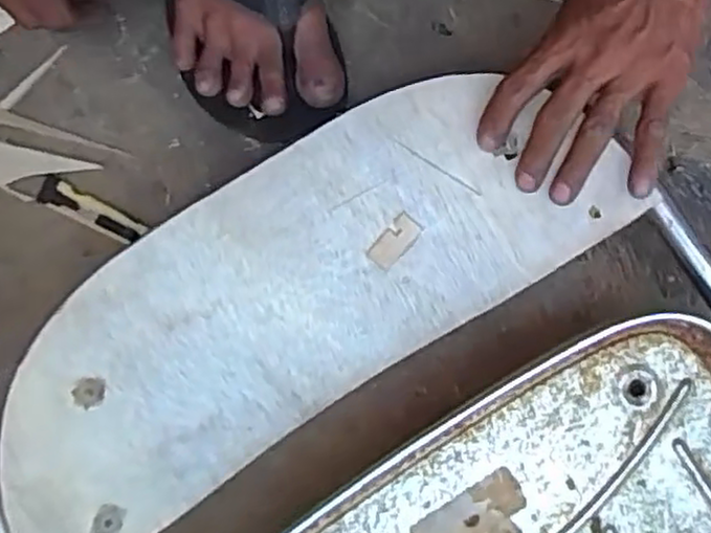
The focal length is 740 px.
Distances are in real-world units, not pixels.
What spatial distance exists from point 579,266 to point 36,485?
35.9cm

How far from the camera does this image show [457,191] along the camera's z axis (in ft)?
1.559

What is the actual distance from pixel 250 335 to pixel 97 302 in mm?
96

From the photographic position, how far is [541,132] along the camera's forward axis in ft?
1.405

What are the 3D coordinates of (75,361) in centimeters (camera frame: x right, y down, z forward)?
(-16.4, 5.3, 47.2)

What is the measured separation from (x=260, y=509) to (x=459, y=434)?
16.9 centimetres

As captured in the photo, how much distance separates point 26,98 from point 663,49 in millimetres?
454

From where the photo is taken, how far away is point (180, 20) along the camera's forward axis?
0.525 m

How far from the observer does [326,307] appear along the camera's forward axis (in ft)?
1.642

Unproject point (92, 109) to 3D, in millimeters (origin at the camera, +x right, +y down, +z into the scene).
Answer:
(-194, -121, 560)

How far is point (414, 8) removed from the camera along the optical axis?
53.7cm

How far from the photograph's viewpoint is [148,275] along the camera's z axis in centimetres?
48.8

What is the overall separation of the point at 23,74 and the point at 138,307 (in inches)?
8.71

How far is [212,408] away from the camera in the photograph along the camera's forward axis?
0.493 metres

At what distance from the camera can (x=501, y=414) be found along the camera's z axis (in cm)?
44.0

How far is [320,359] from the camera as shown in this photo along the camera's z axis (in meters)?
0.506

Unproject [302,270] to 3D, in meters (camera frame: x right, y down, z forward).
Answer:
(-0.033, 0.000, 0.497)

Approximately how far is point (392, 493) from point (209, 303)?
0.539 ft
